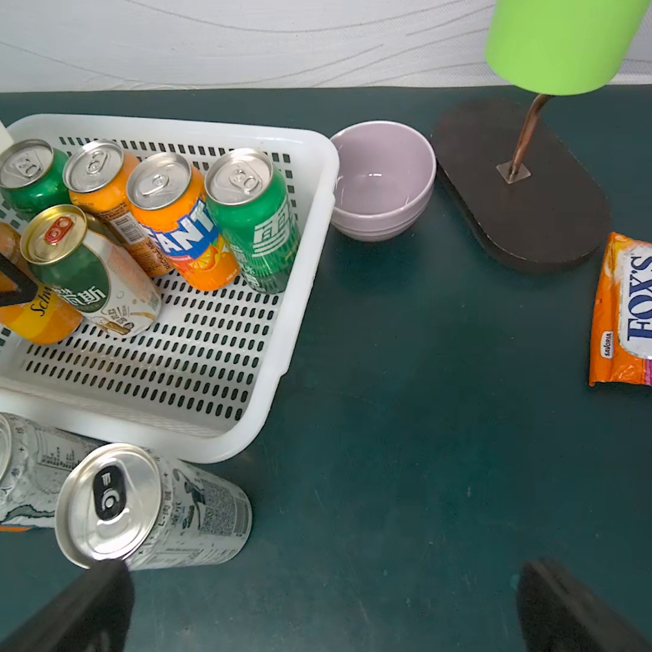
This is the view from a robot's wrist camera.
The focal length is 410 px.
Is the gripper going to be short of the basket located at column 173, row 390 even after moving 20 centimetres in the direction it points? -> yes
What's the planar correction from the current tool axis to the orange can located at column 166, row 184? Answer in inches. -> To center the orange can located at column 166, row 184 on the tool axis, the gripper moves 4.8 inches to the left and 2.2 inches up.
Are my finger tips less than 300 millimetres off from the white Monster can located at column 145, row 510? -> yes
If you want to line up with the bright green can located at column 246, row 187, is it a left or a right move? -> Left, as far as I can tell.
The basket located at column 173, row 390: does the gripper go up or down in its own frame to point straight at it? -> For pointing at the basket located at column 173, row 390, the required vertical shift in the gripper's own frame is down.
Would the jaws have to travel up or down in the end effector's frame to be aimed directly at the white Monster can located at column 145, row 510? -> For pointing at the white Monster can located at column 145, row 510, the required vertical shift in gripper coordinates is down.
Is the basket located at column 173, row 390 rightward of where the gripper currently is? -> no
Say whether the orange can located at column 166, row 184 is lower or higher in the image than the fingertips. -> The orange can located at column 166, row 184 is higher in the image.
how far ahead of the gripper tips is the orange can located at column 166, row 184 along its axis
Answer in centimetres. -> It's 28.3 centimetres.
